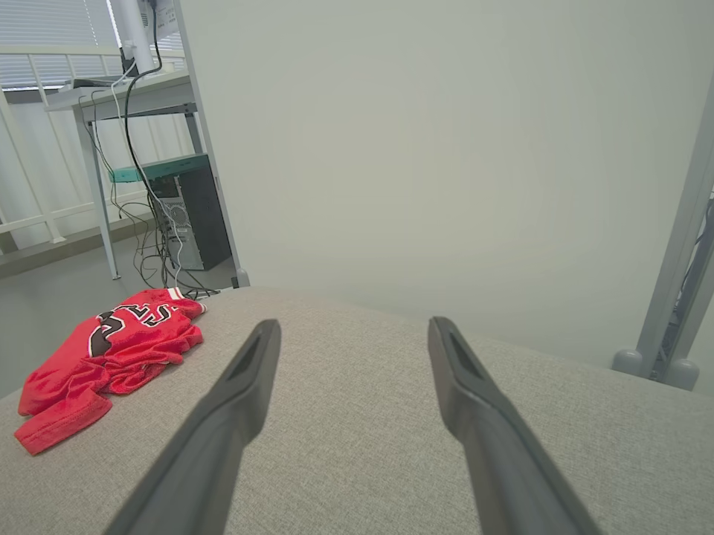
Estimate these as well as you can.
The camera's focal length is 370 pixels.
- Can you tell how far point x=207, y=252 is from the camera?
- approximately 178.4 cm
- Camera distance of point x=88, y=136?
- approximately 141.9 cm
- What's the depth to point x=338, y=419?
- approximately 32.2 cm
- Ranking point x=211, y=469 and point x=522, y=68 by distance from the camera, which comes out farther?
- point x=522, y=68
